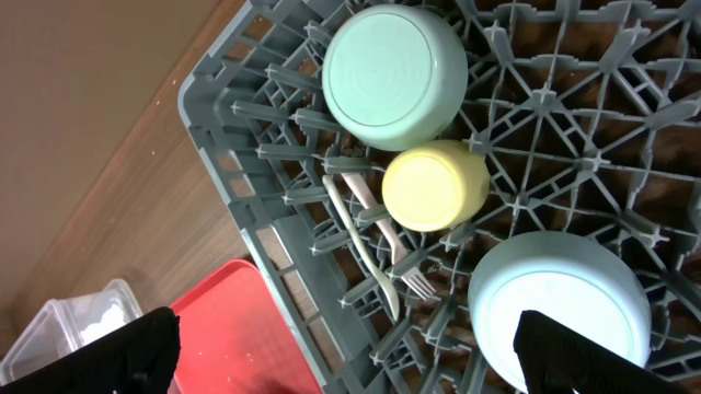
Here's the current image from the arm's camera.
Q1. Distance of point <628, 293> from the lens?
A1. Roughly 21.2 cm.

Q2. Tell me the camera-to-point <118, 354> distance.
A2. Its depth is about 7.1 cm.

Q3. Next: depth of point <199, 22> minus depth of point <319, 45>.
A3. 9.4 cm, approximately.

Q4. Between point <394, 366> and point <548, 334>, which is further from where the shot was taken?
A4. Point <394, 366>, it's more distant.

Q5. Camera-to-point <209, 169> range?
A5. 35.5 cm or so.

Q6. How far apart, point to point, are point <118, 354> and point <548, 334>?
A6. I get 9.2 cm.

